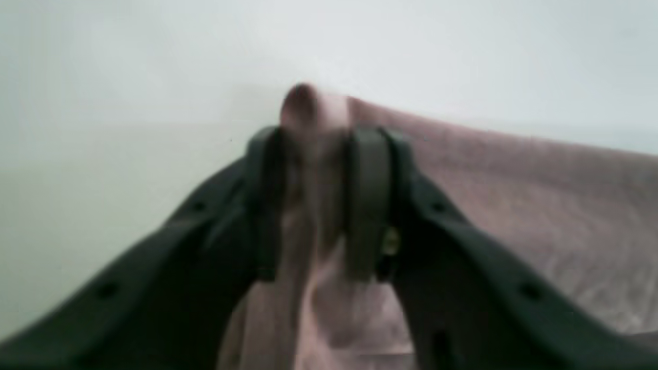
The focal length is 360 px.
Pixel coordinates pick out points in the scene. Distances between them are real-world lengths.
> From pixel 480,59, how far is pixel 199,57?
9.4cm
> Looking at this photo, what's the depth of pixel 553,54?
12.0cm
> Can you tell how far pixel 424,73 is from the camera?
12.1cm
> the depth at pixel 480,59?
12.0cm
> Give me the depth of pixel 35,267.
12.9cm
